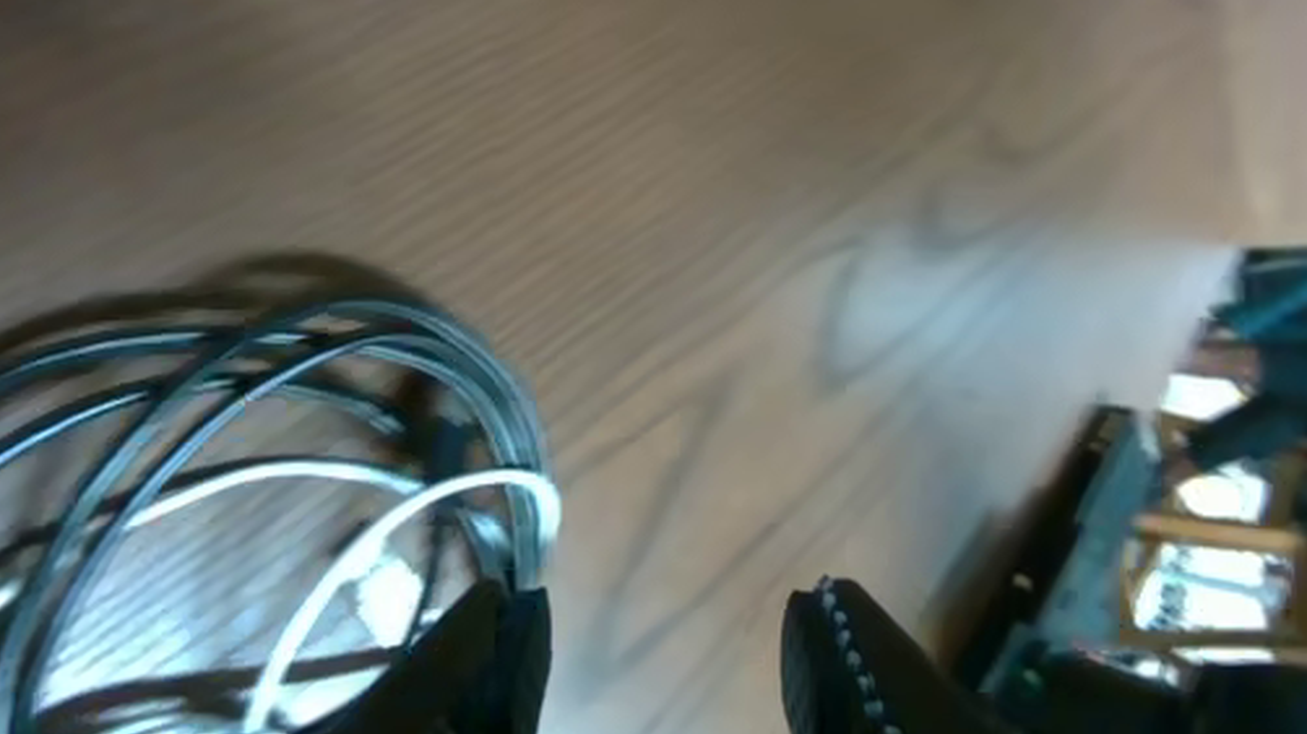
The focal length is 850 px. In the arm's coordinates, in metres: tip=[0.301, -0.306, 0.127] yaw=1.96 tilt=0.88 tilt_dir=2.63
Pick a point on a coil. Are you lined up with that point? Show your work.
Coil: pixel (167, 501)
Where the gripper would land if lowered vertically: (259, 489)
Offset right in the picture ≈ -0.019 m
Offset up in the picture ≈ 0.000 m
Picture right, in the arm's axes = (cos(yaw), sin(yaw)) = (cos(1.96), sin(1.96)) = (-0.379, 0.925)
Picture up, in the arm's axes = (-sin(yaw), cos(yaw)) = (-0.925, -0.379)
Move = offset right × picture right + offset up × picture up = -0.019 × (-0.379, 0.925) + 0.000 × (-0.925, -0.379) = (0.007, -0.018) m
New position = tip + move = (0.301, -0.306) + (0.007, -0.018) = (0.308, -0.324) m
Length of the move = √(0.007² + (-0.018)²) = 0.019 m
Lined up (within 0.02 m)? 0.019 < 0.02, so yes
